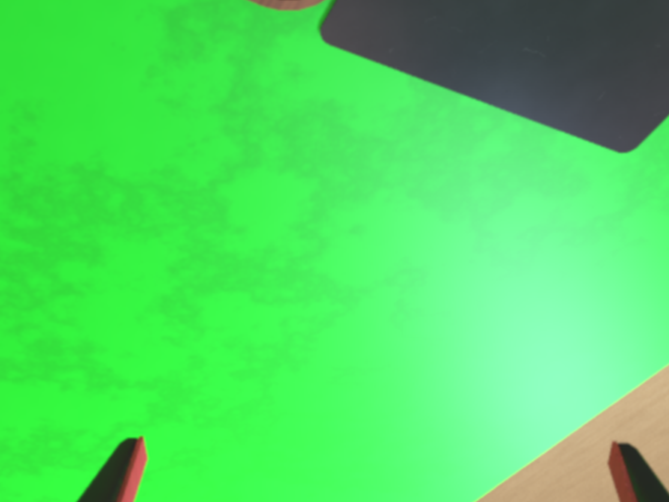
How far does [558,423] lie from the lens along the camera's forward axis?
711 mm

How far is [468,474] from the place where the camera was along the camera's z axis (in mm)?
766

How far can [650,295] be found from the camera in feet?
1.897

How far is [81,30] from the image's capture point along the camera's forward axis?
359 mm

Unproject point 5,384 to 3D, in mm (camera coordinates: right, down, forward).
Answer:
(-220, 89, 558)

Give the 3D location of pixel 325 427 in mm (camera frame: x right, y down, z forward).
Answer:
(-7, 141, 662)

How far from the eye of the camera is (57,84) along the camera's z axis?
14.95 inches

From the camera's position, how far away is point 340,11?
36.6cm

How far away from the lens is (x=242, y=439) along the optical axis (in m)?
0.659

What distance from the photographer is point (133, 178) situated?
0.430 m

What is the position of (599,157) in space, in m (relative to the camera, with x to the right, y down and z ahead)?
(0.151, -0.054, 0.463)

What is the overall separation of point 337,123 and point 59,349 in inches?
9.83

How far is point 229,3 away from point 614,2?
0.181m

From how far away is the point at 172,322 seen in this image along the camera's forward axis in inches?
20.85

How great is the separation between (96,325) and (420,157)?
23.3 centimetres
